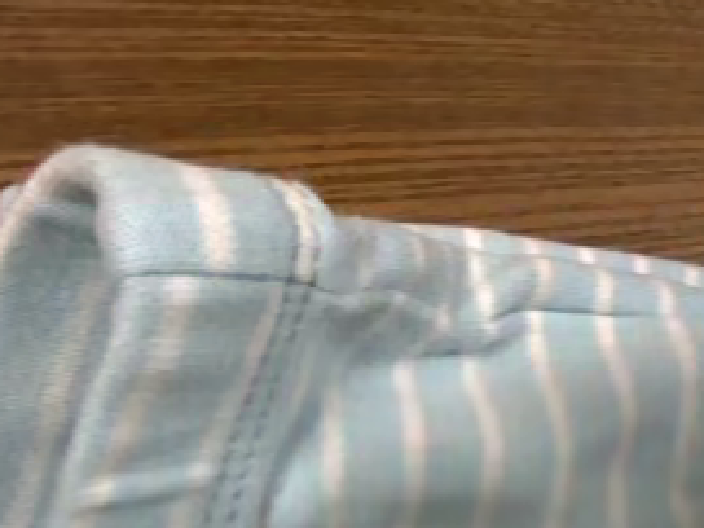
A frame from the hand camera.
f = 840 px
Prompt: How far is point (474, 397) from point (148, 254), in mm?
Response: 48

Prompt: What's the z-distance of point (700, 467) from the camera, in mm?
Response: 126

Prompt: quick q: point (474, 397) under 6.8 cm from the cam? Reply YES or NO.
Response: NO

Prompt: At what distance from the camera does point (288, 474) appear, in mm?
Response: 112

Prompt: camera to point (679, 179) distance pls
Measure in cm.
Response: 15.3

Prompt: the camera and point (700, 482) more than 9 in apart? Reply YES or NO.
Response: NO

